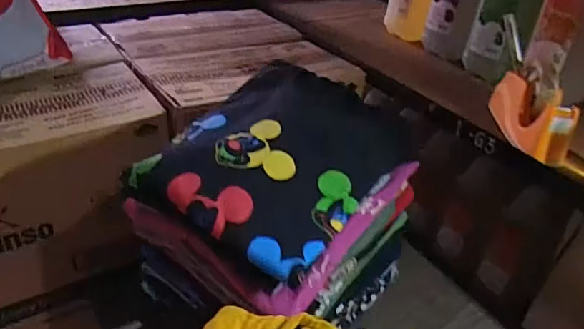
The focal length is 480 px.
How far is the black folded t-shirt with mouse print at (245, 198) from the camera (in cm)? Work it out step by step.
Endpoints: (347, 85), (204, 239)
Actual size ≈ 26.3 cm
Apparent size = sqrt((347 - 204)^2 + (239 - 85)^2) = 210 px
Depth = focal length * actual size / apparent size = 480 * 26.3 / 210 = 60.1 cm
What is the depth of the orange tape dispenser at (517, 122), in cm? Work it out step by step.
Endpoints: (488, 102), (572, 133)
Actual size ≈ 14.3 cm
Apparent size = sqrt((572 - 488)^2 + (133 - 102)^2) = 90 px
Depth = focal length * actual size / apparent size = 480 * 14.3 / 90 = 76.3 cm
